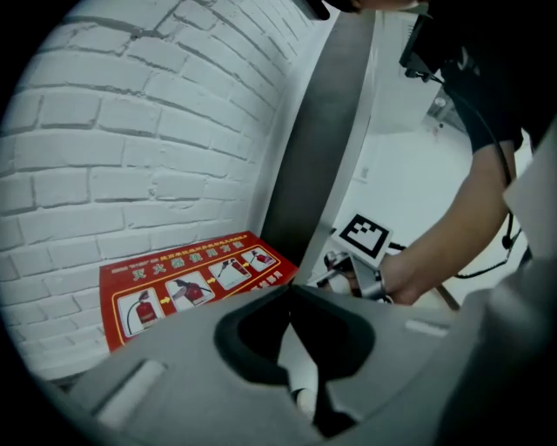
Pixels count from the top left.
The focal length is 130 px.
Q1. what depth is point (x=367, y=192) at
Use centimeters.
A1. That's 244.4 centimeters.

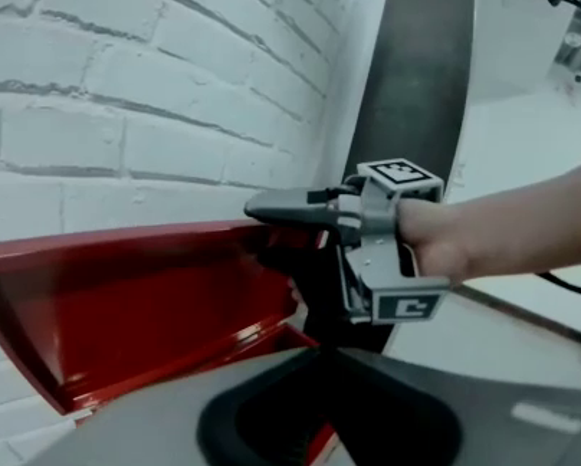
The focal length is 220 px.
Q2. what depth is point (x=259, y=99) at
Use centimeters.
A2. That's 27.2 centimeters.

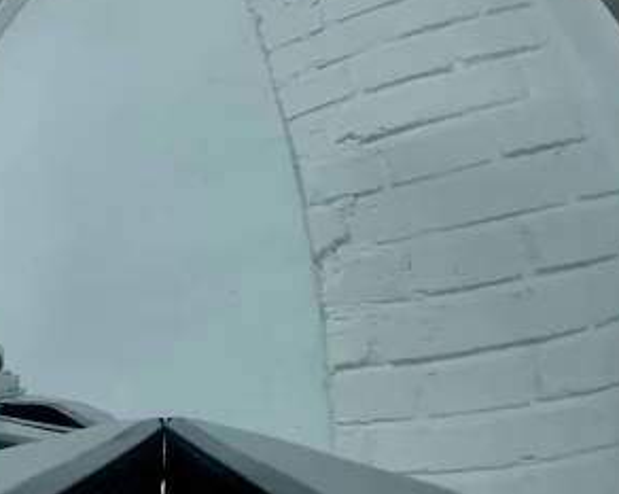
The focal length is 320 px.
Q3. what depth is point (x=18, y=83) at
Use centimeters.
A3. That's 66.3 centimeters.

